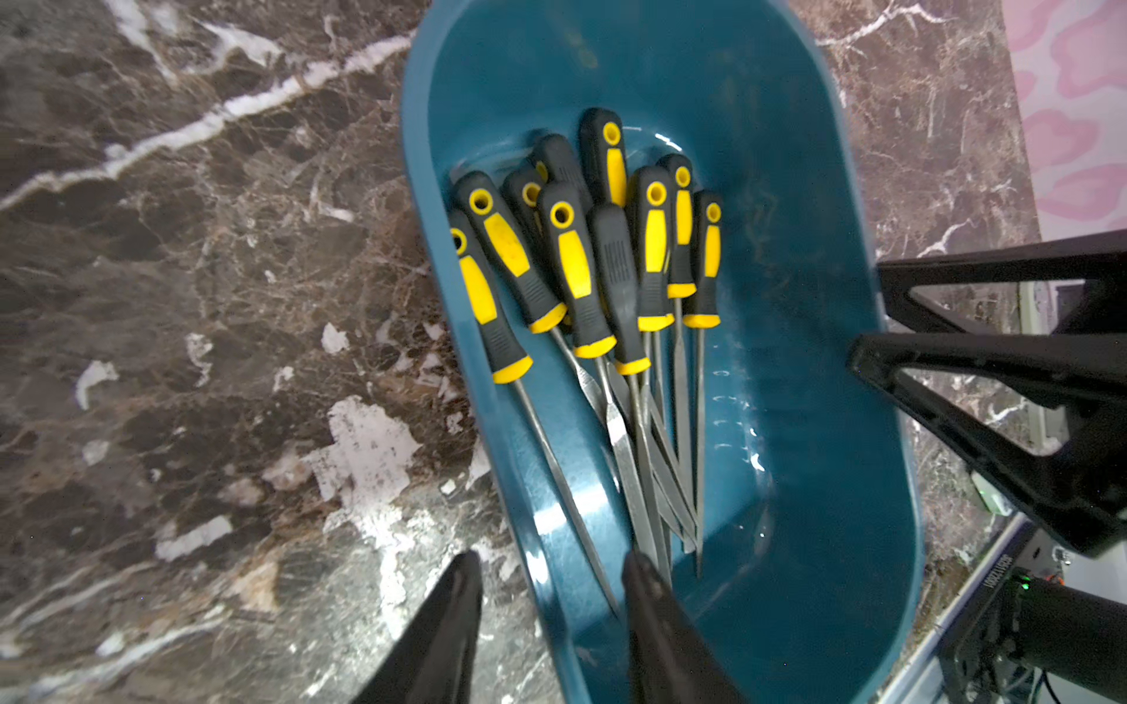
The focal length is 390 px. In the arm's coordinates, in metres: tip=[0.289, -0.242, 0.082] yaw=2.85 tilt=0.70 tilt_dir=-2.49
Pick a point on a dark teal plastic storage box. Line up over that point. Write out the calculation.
Dark teal plastic storage box: at (792, 305)
Where the gripper would land: (551, 573)
Error right in the picture ≈ 0.133 m
Error up in the picture ≈ 0.075 m
Picture right, in the arm's axes = (cos(yaw), sin(yaw)) = (cos(2.85), sin(2.85)) = (-0.958, 0.287)
Picture up, in the arm's axes = (-sin(yaw), cos(yaw)) = (-0.287, -0.958)
Move = error right × picture right + error up × picture up = 0.133 × (-0.958, 0.287) + 0.075 × (-0.287, -0.958) = (-0.149, -0.034) m
Target = tip + move = (0.289, -0.242) + (-0.149, -0.034) = (0.140, -0.276) m
Distance to move = √((-0.149)² + (-0.034)²) = 0.153 m
Lined up to begin with (within 0.02 m)? 0.153 ≥ 0.02, so no
